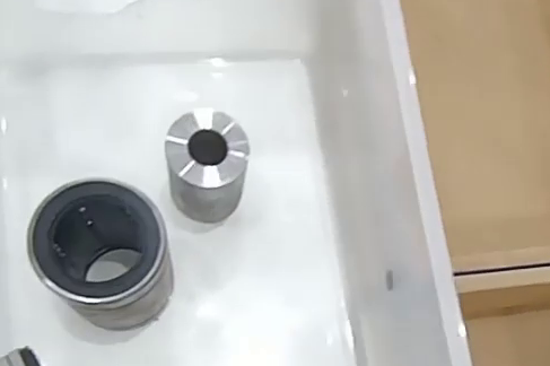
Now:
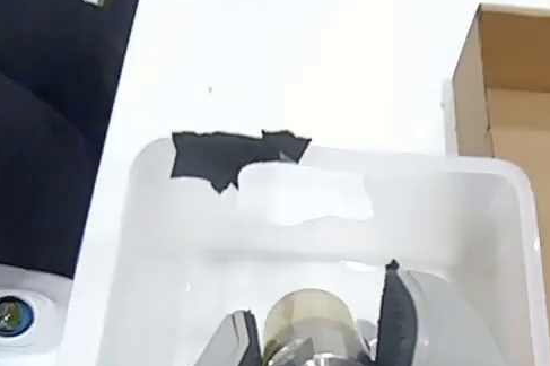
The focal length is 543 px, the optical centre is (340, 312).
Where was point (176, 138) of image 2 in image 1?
out of view
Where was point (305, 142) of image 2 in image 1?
out of view
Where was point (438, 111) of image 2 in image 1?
out of view
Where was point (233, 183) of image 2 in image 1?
out of view
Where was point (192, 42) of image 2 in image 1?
out of view
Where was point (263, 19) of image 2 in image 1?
out of view
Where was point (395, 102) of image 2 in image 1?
out of view
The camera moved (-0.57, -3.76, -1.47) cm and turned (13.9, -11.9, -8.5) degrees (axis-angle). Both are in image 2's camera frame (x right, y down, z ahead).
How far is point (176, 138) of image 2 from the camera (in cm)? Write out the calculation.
In image 1: out of view, so can't triangulate
Estimated depth ≈ 25.7 cm
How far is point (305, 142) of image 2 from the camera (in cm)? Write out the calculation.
In image 1: out of view, so can't triangulate
Estimated depth ≈ 26.2 cm
